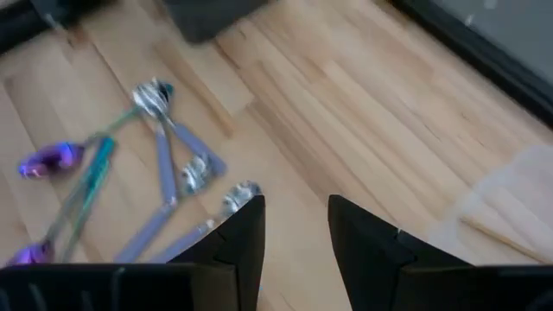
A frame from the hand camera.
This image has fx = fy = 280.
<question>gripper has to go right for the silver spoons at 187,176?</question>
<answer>No</answer>
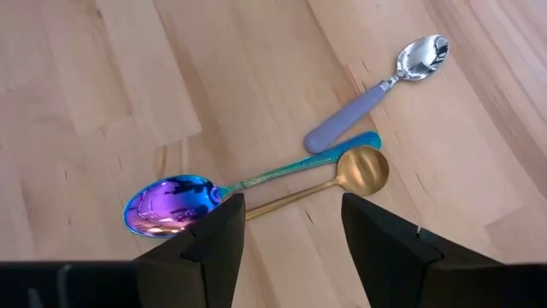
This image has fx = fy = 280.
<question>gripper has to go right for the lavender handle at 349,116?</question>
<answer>Yes</answer>
